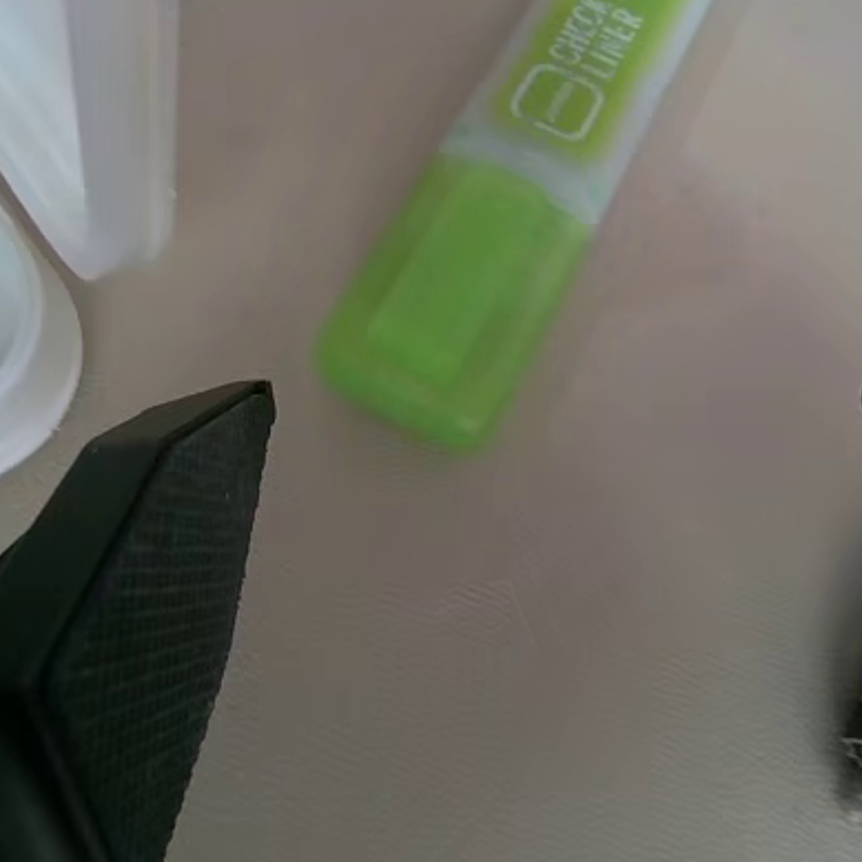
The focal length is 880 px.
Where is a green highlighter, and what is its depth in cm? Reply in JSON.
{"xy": [433, 335], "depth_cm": 11.1}
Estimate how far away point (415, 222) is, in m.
0.117
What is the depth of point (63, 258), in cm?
11.9
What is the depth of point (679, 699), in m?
0.110
